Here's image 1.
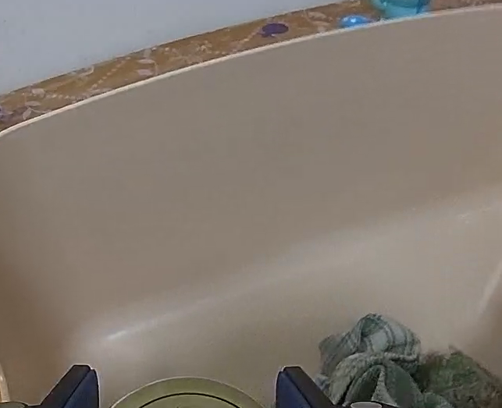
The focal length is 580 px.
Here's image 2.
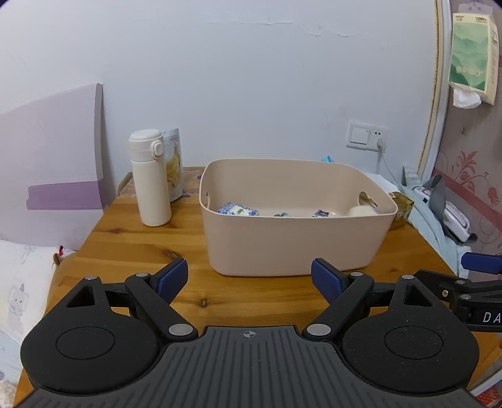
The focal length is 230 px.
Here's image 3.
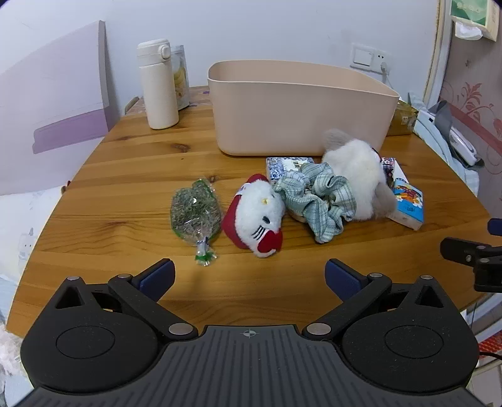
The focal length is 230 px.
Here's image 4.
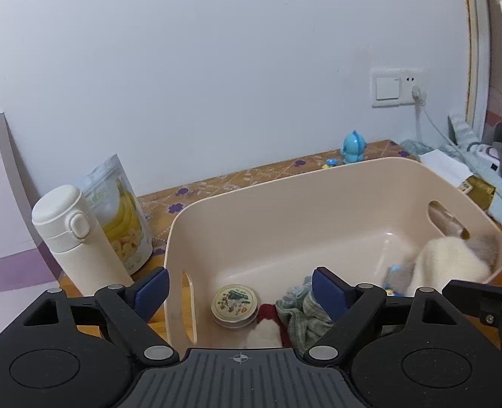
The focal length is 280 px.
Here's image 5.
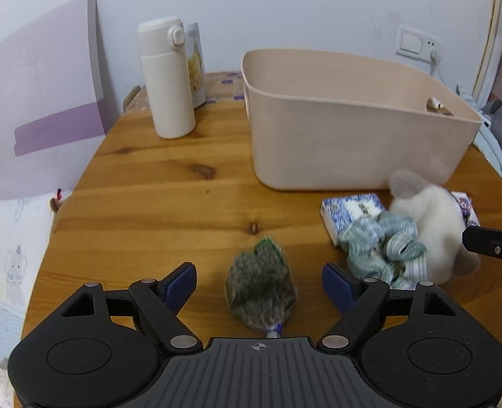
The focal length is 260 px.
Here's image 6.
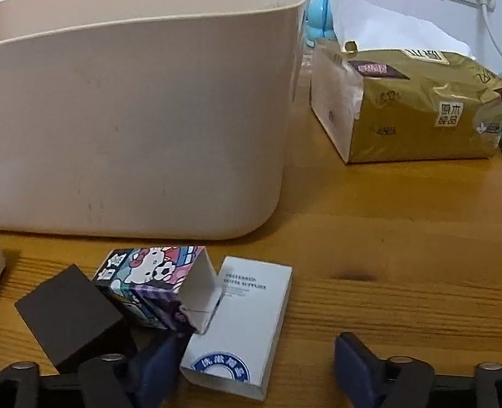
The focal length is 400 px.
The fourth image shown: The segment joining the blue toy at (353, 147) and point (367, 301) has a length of 47.1 cm.
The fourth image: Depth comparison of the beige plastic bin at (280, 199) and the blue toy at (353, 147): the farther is the blue toy.
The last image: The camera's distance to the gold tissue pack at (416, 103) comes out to 24.5 cm.
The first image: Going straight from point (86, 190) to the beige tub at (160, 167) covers 3.0 cm.
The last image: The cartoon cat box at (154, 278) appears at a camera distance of 14.7 cm.
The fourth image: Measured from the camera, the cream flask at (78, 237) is 22.5 cm away.
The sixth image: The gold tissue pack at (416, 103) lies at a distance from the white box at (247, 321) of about 18.0 cm.
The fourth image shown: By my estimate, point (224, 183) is 55.5 cm from the camera.
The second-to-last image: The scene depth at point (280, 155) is 24.0 cm.
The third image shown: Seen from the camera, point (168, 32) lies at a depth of 52.3 cm.
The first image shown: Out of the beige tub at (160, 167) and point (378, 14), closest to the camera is the beige tub at (160, 167).
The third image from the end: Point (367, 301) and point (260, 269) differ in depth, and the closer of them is point (367, 301).
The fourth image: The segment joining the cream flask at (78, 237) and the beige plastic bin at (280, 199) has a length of 21.7 cm.
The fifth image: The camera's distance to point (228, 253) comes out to 23.5 cm.
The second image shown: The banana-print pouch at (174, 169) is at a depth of 50.6 cm.
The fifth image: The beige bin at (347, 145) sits 22.4 cm from the camera.
